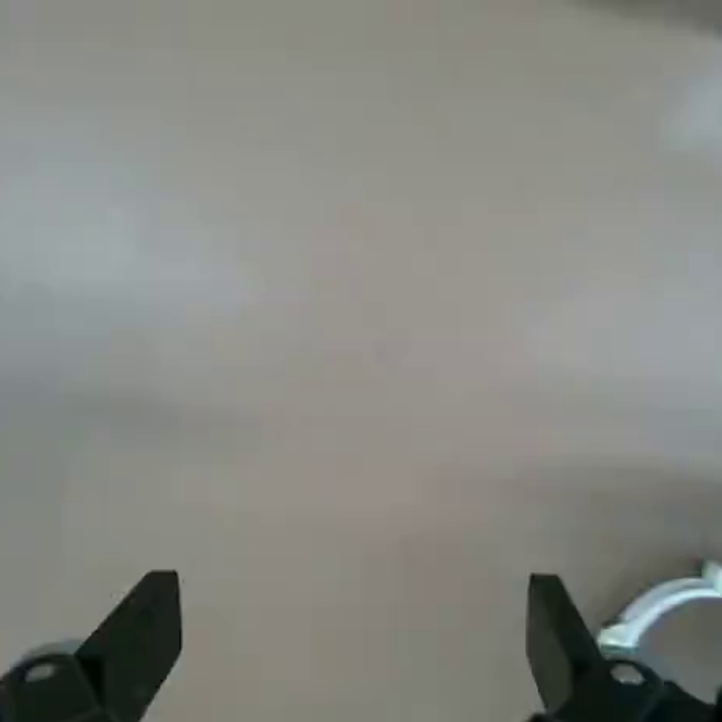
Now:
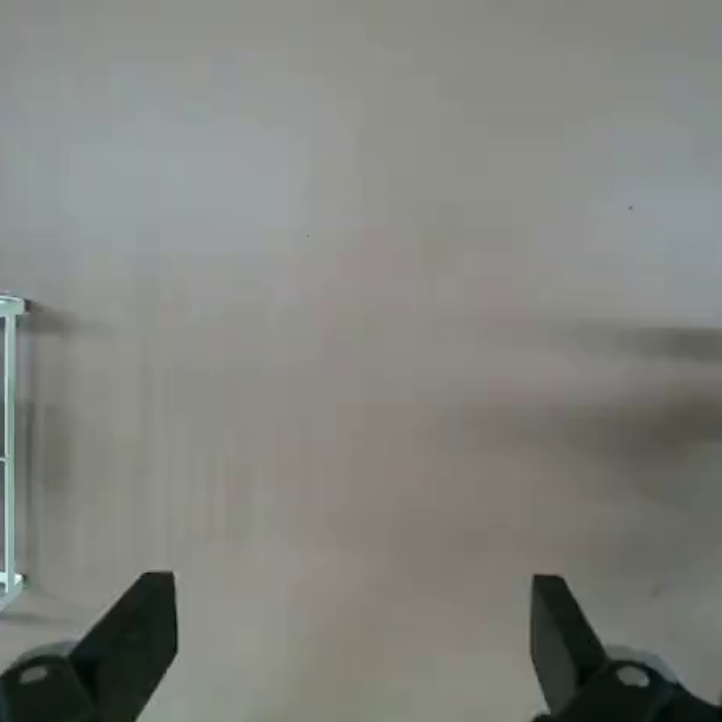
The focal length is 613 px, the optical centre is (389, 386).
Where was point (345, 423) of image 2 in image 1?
[22, 583]
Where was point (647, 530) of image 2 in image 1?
out of view
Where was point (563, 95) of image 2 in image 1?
[316, 217]
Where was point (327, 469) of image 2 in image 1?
out of view
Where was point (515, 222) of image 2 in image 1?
[251, 360]
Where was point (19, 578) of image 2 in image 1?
out of view
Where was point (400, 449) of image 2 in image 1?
[89, 622]
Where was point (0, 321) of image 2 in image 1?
out of view
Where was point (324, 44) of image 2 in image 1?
[34, 127]
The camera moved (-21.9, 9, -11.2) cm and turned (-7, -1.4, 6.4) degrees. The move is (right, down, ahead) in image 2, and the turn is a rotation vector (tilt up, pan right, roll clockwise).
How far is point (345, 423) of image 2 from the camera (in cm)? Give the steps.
Same point in image 1: (22, 583)
Lens distortion: small
With the camera's turn undone = (22, 583) rotated by (7, 1.4, -6.4) degrees = (73, 538)
Parallax in x = 73 - 345 = -272 px
Pixels from centre = 73 - 389 = -316 px
Depth = (focal length * move right - pixels from centre * move ahead) / parallax = (613 * (-21.9) - (-316) * (-11.2)) / (-272) = (-13424.7 - 3539.2) / (-272) = -16963.9 / (-272) = 62.4 cm
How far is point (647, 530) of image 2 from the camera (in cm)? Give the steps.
Same point in image 1: out of view, so can't triangulate
Depth by eye: about 63.7 cm
